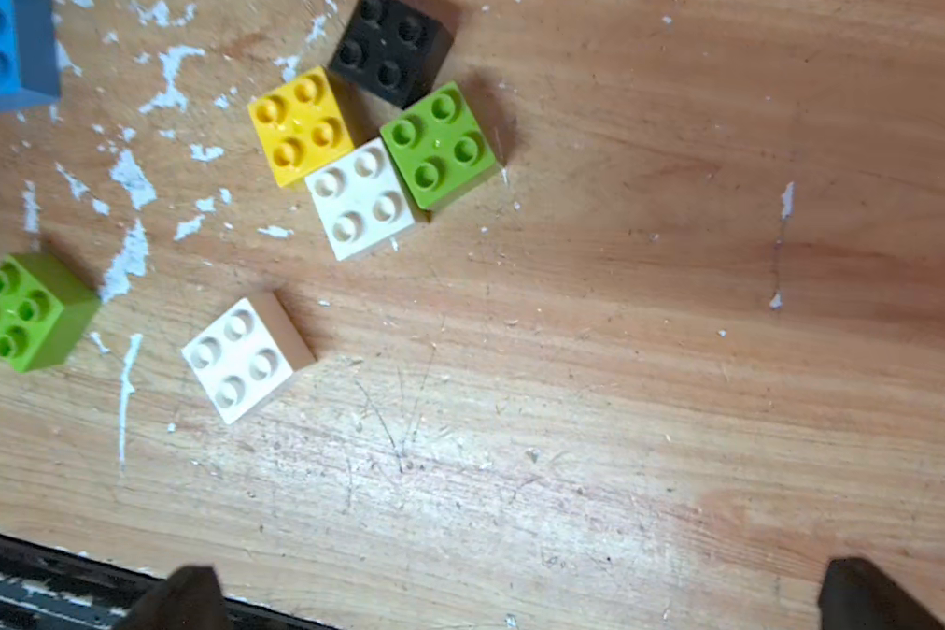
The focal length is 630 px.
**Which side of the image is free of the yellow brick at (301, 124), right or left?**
right

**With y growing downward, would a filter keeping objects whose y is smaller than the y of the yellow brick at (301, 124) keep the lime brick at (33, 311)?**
no

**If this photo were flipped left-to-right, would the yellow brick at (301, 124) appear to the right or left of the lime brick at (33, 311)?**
left

